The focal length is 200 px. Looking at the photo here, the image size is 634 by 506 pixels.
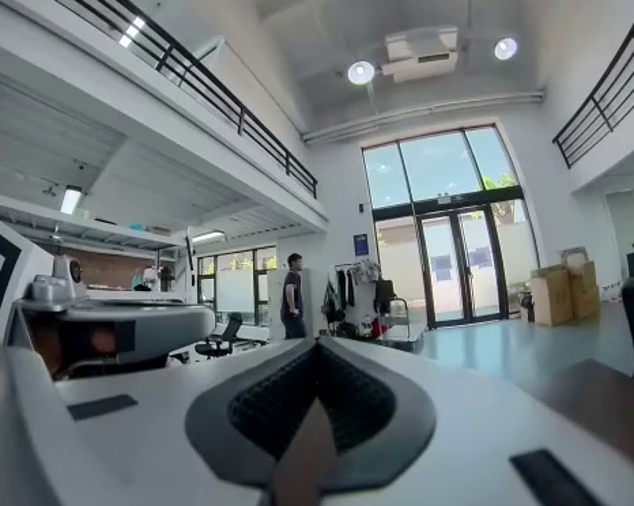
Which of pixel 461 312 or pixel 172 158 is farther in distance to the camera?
pixel 461 312

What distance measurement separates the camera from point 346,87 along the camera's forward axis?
4257 millimetres

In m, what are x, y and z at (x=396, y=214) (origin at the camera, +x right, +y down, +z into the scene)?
(1.819, -0.867, 4.431)

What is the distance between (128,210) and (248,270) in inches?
135.16

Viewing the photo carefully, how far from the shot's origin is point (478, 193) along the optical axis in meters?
3.757

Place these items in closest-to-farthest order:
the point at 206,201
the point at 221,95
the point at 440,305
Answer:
1. the point at 221,95
2. the point at 206,201
3. the point at 440,305

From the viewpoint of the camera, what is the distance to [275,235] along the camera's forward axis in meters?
5.230

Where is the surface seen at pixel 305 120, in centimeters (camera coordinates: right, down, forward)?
(-30.2, -340.0, 462.5)

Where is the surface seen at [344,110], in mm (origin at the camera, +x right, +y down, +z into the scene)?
(753, -3796, 4708)

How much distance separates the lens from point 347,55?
11.099 ft

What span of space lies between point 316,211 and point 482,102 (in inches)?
189.16

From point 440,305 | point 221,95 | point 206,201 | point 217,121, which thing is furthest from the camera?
point 440,305

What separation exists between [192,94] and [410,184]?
14.809 ft

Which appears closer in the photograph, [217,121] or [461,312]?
[217,121]

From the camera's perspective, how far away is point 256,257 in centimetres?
573.5

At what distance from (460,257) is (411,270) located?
1.106 m

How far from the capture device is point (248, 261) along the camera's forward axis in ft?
19.031

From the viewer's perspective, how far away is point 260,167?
2.464m

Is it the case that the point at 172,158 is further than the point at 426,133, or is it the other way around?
the point at 426,133

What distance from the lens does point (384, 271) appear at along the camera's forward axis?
442.0 cm

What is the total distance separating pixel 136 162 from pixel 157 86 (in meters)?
1.210

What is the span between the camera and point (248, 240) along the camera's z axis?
5539mm

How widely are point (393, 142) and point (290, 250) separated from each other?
3856 millimetres
